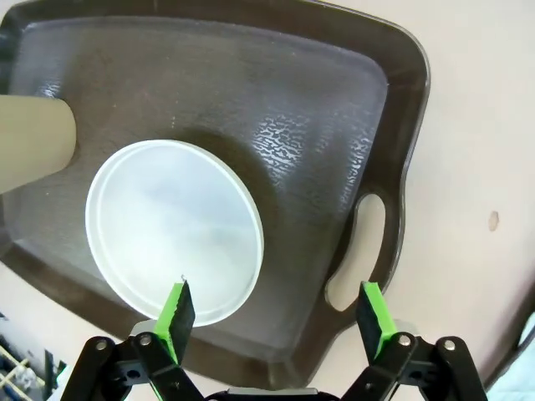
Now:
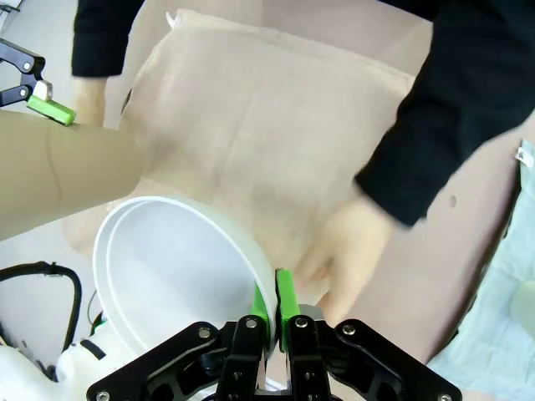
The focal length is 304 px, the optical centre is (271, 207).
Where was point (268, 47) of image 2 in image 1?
out of view
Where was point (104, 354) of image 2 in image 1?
out of view
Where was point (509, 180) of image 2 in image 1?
out of view
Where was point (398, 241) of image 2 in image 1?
[401, 297]
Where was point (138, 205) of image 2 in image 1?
moved
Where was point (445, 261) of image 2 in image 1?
[476, 311]
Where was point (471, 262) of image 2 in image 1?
[511, 305]
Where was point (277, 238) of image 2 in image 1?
hidden
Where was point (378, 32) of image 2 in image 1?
out of view
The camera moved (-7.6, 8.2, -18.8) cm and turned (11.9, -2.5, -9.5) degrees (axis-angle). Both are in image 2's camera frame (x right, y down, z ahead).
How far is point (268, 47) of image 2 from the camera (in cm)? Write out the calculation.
In image 1: out of view, so can't triangulate
Estimated depth ≈ 40.2 cm
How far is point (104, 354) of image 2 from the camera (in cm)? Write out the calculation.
In image 1: out of view, so can't triangulate
Estimated depth ≈ 45.5 cm
